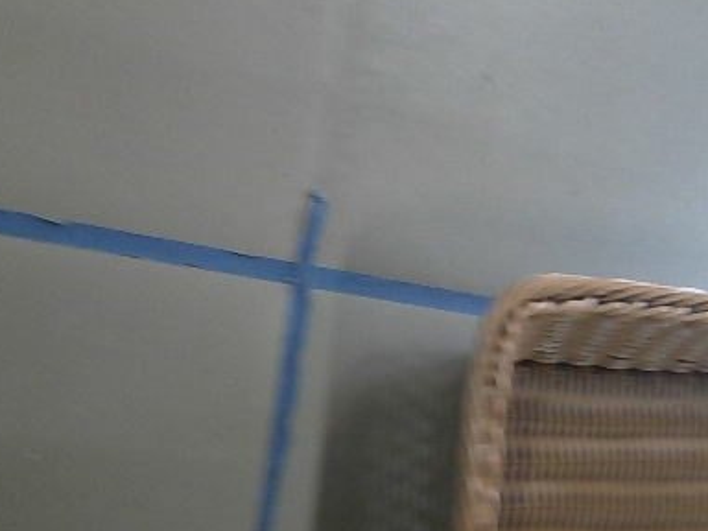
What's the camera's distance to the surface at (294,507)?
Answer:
355 millimeters
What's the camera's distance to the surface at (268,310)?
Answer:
364 millimeters
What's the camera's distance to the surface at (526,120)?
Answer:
425 millimeters
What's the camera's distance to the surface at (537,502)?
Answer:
393 millimeters
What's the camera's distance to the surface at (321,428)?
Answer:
364 millimeters
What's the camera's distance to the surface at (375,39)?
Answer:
399 millimeters
